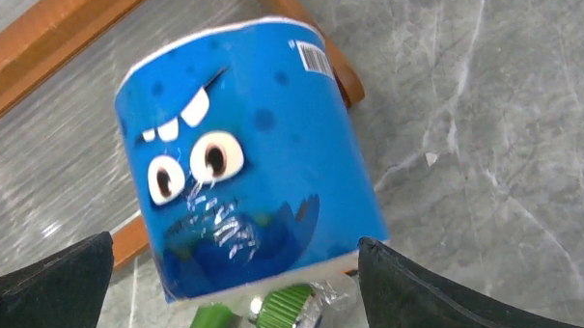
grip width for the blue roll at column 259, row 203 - 9.3 centimetres
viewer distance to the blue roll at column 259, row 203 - 15.3 centimetres
